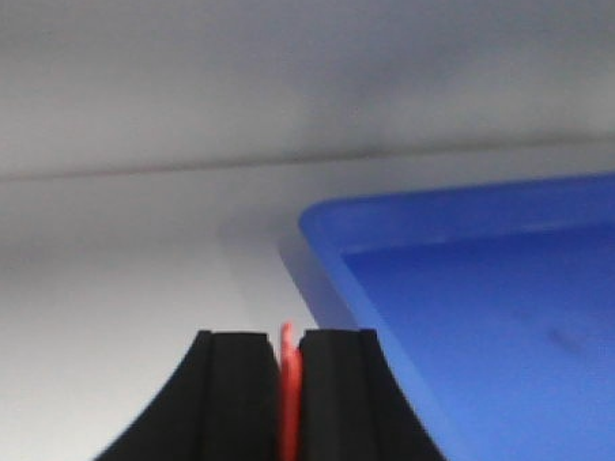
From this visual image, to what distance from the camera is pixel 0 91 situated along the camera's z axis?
1.601 feet

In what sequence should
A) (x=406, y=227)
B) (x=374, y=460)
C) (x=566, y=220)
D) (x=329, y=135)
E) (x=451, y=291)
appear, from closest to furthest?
(x=374, y=460) < (x=451, y=291) < (x=406, y=227) < (x=566, y=220) < (x=329, y=135)

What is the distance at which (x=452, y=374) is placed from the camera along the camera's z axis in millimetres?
342

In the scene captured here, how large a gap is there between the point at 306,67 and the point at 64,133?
202mm

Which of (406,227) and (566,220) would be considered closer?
(406,227)

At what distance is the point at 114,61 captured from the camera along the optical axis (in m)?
0.503

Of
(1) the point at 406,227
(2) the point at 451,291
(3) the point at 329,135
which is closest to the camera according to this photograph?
(2) the point at 451,291

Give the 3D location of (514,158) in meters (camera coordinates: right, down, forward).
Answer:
(0.190, -0.066, 0.617)

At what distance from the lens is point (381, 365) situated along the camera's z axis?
10.5 centimetres

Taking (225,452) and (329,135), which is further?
(329,135)

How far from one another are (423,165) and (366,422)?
51.7 centimetres

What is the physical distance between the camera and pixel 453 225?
1.525ft

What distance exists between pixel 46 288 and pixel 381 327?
201 millimetres

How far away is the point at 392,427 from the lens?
89 millimetres

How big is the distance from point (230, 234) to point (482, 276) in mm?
169

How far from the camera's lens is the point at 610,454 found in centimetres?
30.4

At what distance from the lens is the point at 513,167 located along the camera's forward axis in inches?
23.51

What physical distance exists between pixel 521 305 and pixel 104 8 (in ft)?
1.166

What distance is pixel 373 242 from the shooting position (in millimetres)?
445

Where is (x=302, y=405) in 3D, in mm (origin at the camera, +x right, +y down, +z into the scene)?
(-1, 24, 94)

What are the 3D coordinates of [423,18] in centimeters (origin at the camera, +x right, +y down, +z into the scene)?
(9.8, -18.0, 56.2)

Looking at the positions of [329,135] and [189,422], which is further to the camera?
[329,135]

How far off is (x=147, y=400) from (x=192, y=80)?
29.0cm
